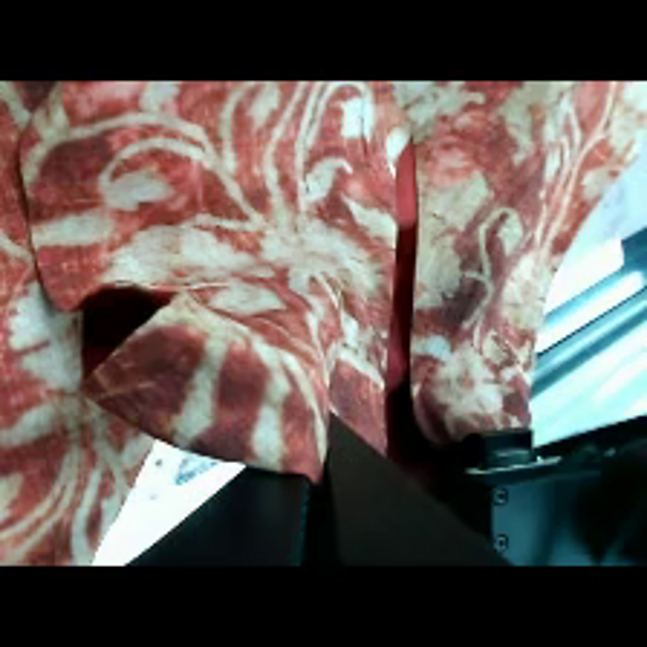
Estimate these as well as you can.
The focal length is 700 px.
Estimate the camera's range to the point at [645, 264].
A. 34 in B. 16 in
B.

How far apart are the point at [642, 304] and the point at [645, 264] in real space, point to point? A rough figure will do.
1 in

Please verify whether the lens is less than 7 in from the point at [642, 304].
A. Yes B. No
B.

